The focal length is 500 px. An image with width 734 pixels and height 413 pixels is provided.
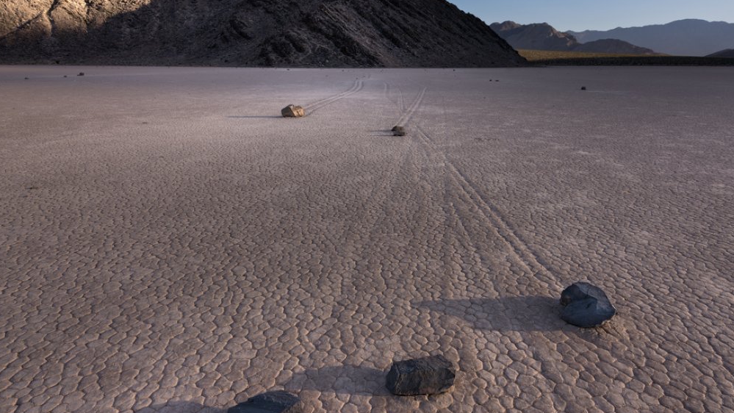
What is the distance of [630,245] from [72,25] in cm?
6614

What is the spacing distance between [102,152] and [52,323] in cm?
439

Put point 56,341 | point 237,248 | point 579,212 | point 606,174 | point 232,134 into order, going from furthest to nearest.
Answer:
point 232,134, point 606,174, point 579,212, point 237,248, point 56,341

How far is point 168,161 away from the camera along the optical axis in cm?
585

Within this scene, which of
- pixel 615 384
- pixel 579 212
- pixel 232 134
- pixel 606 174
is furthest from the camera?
pixel 232 134

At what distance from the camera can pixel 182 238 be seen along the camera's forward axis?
140 inches

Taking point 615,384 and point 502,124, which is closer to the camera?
point 615,384

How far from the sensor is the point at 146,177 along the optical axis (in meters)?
5.14

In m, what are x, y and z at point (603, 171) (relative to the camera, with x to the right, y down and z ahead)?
(2.61, -0.38, 5.34)

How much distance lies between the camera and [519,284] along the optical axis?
2.83m

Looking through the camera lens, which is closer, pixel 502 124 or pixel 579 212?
pixel 579 212

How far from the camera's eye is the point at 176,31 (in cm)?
6050

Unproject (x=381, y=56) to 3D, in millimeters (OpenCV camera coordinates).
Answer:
(1600, -15411, 51445)

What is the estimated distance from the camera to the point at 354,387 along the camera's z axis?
6.51 ft

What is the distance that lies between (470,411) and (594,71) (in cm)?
4432

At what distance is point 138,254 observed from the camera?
329 cm

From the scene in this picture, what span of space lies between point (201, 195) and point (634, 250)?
3571 millimetres

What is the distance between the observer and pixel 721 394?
6.13 feet

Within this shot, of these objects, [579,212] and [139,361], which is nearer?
[139,361]

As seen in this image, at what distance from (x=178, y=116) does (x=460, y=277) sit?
8344mm

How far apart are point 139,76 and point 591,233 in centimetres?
2715

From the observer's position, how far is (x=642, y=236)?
3.47 metres

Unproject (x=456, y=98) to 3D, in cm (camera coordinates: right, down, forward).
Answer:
(257, -305, 1406)
